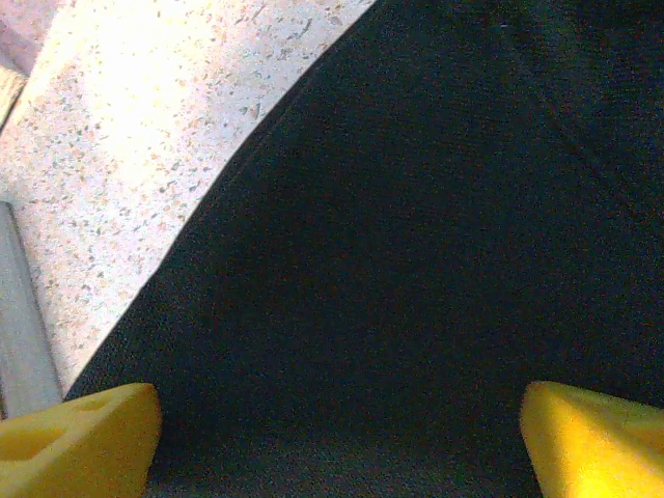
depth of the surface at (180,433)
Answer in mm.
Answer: 99 millimetres.
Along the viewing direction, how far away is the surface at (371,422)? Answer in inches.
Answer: 4.0 inches.
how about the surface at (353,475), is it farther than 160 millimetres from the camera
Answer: No.
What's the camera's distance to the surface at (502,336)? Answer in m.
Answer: 0.099 metres.
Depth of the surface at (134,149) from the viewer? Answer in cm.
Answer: 17.8 centimetres.
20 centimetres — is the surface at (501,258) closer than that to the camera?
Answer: Yes.
